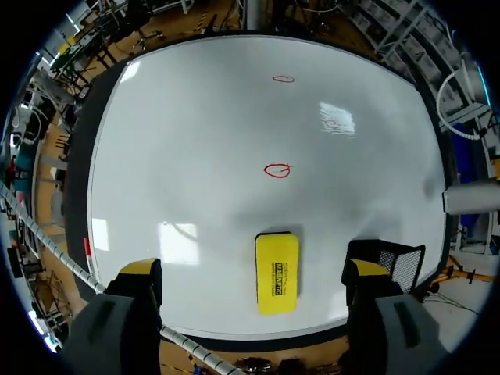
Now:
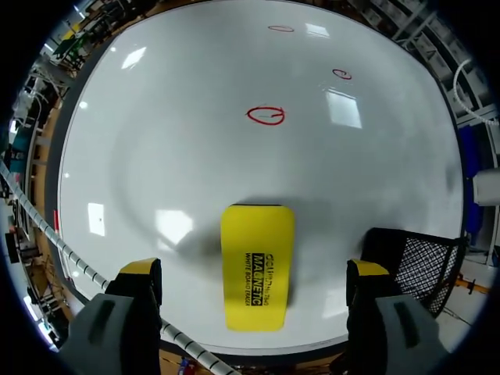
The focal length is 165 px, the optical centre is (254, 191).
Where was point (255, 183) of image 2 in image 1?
[272, 218]
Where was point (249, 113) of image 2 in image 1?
[265, 169]
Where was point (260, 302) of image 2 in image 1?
[280, 292]
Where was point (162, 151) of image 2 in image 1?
[203, 197]
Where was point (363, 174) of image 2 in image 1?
[345, 204]
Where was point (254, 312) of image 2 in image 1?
[276, 300]
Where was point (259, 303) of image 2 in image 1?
[280, 293]
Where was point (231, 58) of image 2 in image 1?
[246, 116]
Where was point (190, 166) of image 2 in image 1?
[227, 209]
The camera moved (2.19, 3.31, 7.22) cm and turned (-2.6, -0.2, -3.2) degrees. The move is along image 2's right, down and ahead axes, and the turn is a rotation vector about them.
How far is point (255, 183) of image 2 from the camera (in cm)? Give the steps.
Match in image 1: (272, 218)
Lens distortion: small
Corrected for the turn = (272, 218) rotated by (2.6, 0.2, 3.2) degrees = (271, 211)
Shift in y = 211 - 183 = 28 px
Pixels from centre = 211 - 191 = 20 px
Depth = (focal length * move down - pixels from centre * move ahead) / shift = (165 * 3.31 - 20 * 7.22) / 28 = (546.15 - 144.4) / 28 = 401.75 / 28 = 14.3 cm
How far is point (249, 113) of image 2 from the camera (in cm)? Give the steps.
Match in image 1: (265, 169)
Lens distortion: too large to triangulate
Depth ≈ 13.7 cm
